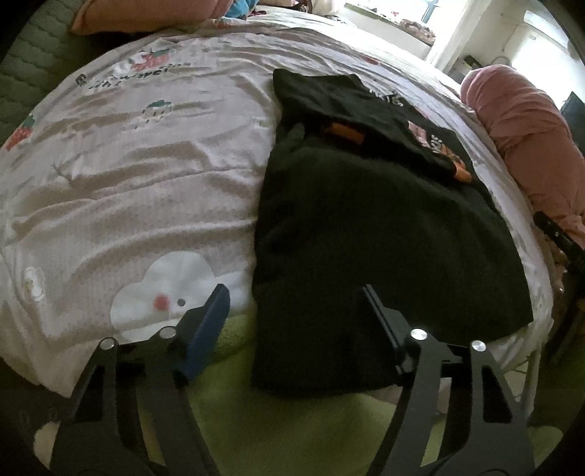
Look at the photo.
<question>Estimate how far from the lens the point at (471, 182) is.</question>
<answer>301 millimeters</answer>
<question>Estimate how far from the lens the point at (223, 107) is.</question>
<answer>236 millimeters</answer>
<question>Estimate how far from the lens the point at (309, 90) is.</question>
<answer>276 millimeters</answer>
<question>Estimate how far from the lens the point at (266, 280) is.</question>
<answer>136 millimeters</answer>
